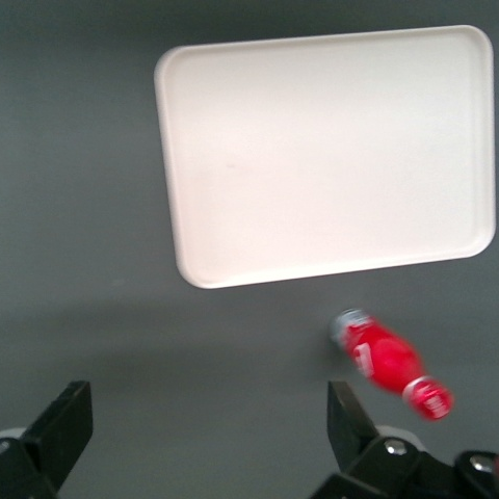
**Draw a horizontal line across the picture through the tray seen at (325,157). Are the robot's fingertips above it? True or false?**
False.

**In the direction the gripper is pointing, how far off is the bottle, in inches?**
7.9 in.

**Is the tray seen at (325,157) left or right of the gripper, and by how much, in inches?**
4.7 in to the right.

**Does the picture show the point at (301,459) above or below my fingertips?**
Below.

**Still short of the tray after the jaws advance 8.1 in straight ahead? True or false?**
True.

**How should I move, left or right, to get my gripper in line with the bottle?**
Right.

